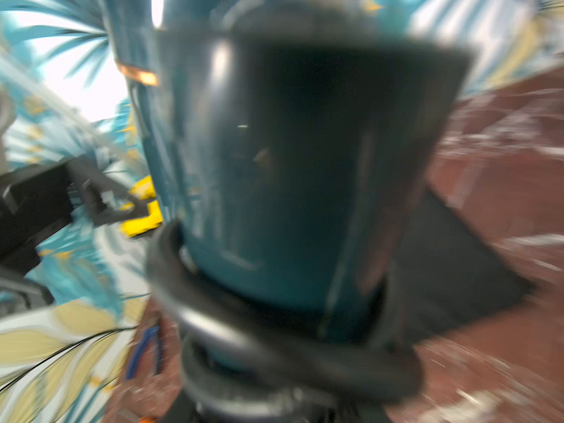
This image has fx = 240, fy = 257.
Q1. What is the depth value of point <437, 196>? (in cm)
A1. Roughly 44.8 centimetres.

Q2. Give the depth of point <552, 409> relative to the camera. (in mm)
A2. Roughly 276 millimetres.

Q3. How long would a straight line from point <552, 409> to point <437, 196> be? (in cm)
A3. Roughly 28.5 centimetres.

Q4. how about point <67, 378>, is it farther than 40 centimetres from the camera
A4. Yes.

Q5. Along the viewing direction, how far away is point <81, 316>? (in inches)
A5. Roughly 24.8 inches.

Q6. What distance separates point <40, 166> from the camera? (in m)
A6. Roughly 0.201 metres.

